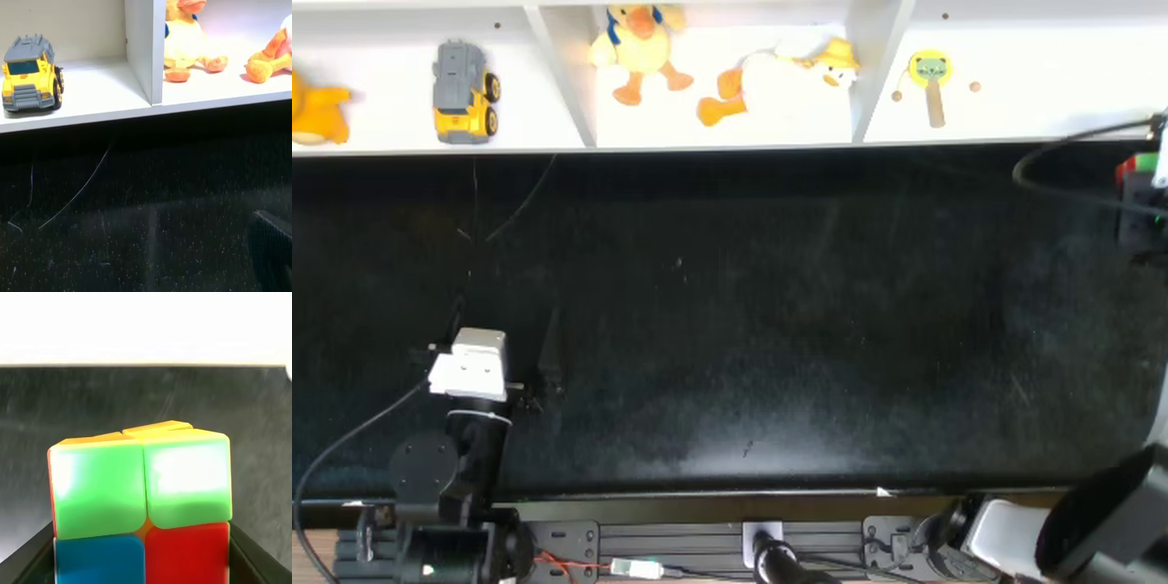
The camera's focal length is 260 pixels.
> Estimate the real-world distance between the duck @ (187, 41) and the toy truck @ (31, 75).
20.9 centimetres
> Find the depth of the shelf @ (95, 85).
35.5 centimetres
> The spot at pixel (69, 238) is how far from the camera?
26.2 centimetres
